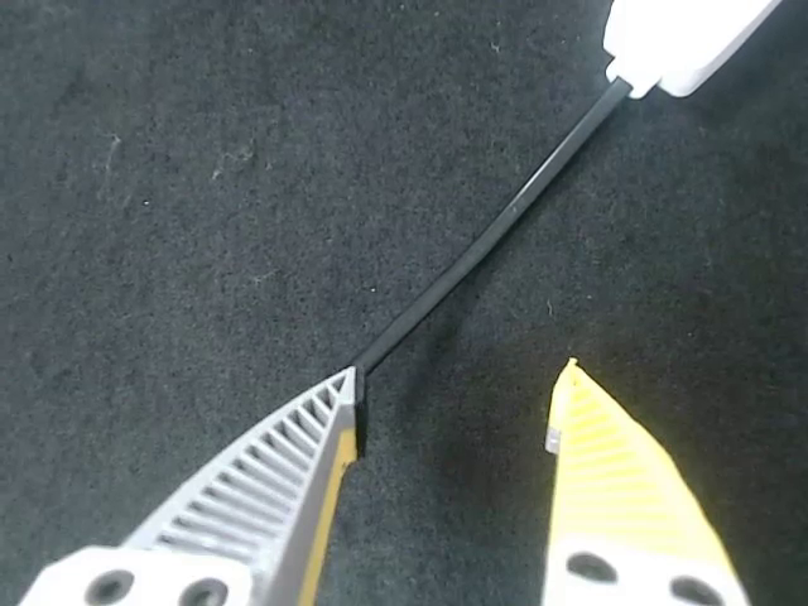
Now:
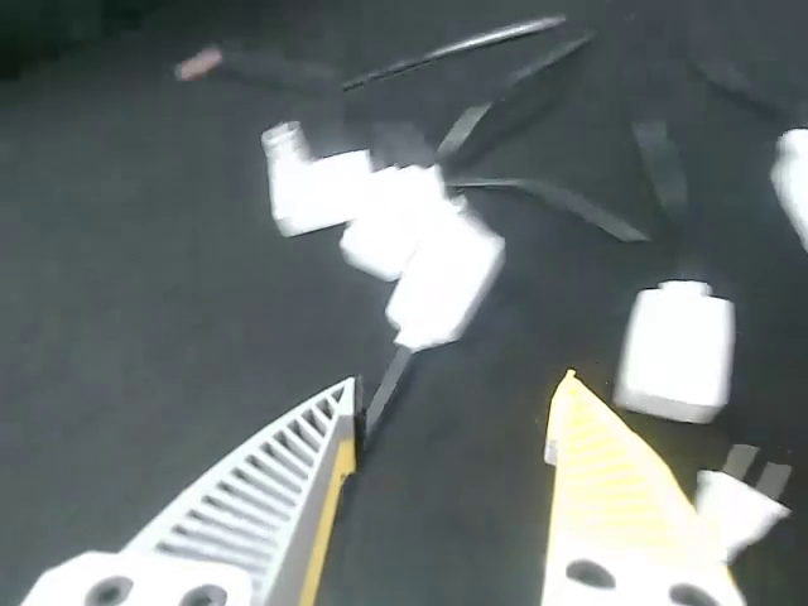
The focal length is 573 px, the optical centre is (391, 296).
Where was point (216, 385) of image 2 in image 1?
[256, 96]
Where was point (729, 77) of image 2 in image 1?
out of view
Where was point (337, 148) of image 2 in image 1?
out of view
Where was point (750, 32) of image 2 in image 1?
out of view
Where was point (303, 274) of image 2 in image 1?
out of view
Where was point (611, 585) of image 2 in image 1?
on the gripper
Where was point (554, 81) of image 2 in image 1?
out of view
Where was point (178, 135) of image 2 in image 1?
out of view
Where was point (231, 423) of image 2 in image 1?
[270, 159]
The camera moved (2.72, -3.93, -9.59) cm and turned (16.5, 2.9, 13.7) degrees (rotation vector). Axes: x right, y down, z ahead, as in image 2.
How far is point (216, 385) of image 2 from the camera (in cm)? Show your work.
Same point in image 1: (256, 96)
Lens distortion: small
Without the rotation = (256, 96) rotated by (-16.5, -2.9, -13.7) degrees = (209, 305)
Parallax in y = 305 − 385 = -80 px
Pixels from centre = 305 − 296 = 9 px
Depth = (focal length × move down − pixels from centre × move ahead) / parallax = (573 × (-3.93) − 9 × (-9.59)) / (-80) = (-2251.89 − (-86.31)) / (-80) = -2165.58 / (-80) = 27.1 cm
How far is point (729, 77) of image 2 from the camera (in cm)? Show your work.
Same point in image 1: out of view, so can't triangulate
Estimated depth ≈ 28.2 cm
